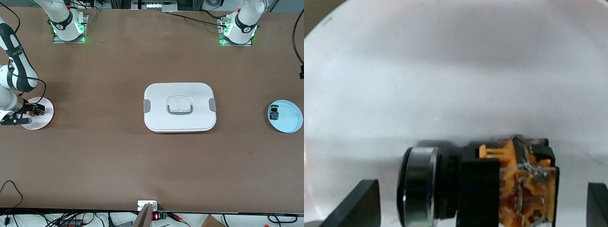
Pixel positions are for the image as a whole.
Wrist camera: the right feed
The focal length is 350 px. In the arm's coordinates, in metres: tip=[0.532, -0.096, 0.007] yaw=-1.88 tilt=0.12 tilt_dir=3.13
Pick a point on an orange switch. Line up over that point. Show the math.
Orange switch: pixel (479, 197)
Spot straight below the gripper: (486, 191)
Error right in the image ≈ -0.003 m
Error up in the image ≈ 0.009 m
Image right, in the arm's axes = (cos(yaw), sin(yaw)) = (cos(-1.88), sin(-1.88)) = (-0.304, -0.953)
Image up, in the arm's axes = (-sin(yaw), cos(yaw)) = (0.953, -0.304)
Move = error right × image right + error up × image up = -0.003 × (-0.304, -0.953) + 0.009 × (0.953, -0.304) = (0.009, 0.000) m
Goal = tip + move = (0.532, -0.096) + (0.009, 0.000) = (0.541, -0.096) m
Distance to move = √(0.009² + 0.000²) = 0.009 m
Lined up already (within 0.02 m)? 0.009 < 0.02, so yes
